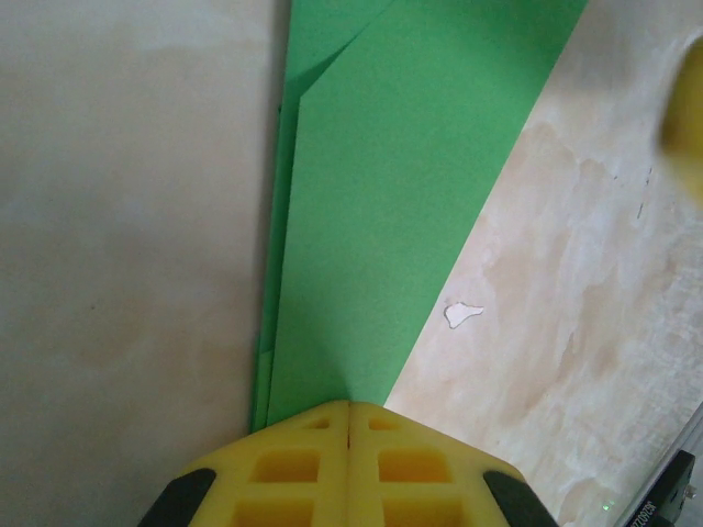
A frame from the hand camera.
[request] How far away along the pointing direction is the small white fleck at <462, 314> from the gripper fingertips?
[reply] Around 2.7 cm.
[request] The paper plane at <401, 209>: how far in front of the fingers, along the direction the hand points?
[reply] Around 1.2 cm.
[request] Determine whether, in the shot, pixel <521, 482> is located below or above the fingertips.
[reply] Below.
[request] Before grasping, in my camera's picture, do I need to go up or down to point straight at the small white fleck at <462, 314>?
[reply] Up.
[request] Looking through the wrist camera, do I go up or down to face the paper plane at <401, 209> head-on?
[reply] Up.
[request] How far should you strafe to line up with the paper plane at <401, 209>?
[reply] 1.0 cm to the right.
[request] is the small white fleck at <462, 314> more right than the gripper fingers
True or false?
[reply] True.
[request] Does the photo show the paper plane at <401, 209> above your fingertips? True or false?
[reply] True.
